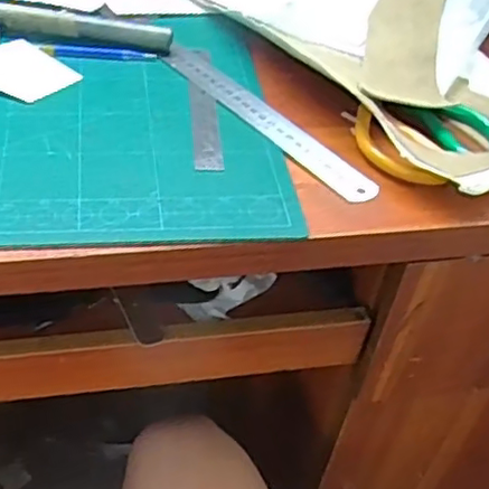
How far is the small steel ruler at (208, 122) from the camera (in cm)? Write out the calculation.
Edges: (202, 89), (208, 171)
Actual span: about 6.3 cm
Apparent span = sqrt((208 - 202)^2 + (171 - 89)^2) = 82 px
Focal length: about 700 px
Distance = focal length * actual span / apparent span = 700 * 6.3 / 82 = 53.8 cm
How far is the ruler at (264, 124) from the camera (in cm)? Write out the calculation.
Edges: (171, 51), (370, 200)
Actual span: about 18.7 cm
Apparent span = sqrt((370 - 171)^2 + (200 - 51)^2) = 249 px
Distance = focal length * actual span / apparent span = 700 * 18.7 / 249 = 52.6 cm
